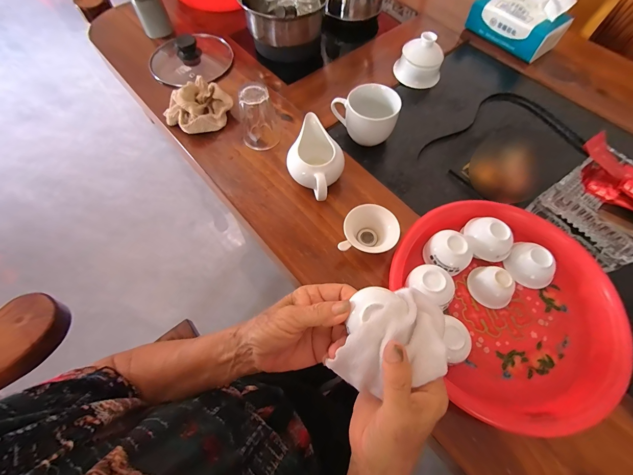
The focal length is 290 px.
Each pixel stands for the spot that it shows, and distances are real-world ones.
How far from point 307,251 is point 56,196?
1489mm

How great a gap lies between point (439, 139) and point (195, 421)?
50.4 cm

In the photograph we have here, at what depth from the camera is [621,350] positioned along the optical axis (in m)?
0.30

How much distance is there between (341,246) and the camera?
1.137 ft

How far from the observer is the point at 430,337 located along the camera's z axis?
23.1 cm

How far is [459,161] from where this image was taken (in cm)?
46.3

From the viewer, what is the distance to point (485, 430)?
11.66 inches

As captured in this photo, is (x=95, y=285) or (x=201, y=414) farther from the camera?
(x=95, y=285)

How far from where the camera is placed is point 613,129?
1.626ft

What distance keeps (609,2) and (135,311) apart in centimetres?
204.9

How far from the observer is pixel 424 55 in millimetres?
504

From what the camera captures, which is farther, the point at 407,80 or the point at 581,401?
the point at 407,80

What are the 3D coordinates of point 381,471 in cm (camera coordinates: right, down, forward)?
(4.8, 17.1, 21.2)

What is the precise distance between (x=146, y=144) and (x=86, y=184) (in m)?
0.32

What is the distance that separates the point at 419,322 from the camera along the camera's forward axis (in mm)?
243

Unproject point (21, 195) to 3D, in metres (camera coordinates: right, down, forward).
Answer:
(-1.321, -0.188, 1.299)

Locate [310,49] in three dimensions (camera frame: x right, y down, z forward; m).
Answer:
(-0.011, -0.350, 0.542)

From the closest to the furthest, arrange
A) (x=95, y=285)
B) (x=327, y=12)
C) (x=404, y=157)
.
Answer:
(x=404, y=157) < (x=327, y=12) < (x=95, y=285)

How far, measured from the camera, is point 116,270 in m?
1.12

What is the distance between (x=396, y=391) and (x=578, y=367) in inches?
9.87

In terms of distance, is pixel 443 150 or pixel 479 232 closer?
pixel 479 232

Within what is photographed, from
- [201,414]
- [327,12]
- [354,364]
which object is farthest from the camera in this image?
[327,12]

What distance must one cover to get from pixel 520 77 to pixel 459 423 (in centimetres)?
63.4
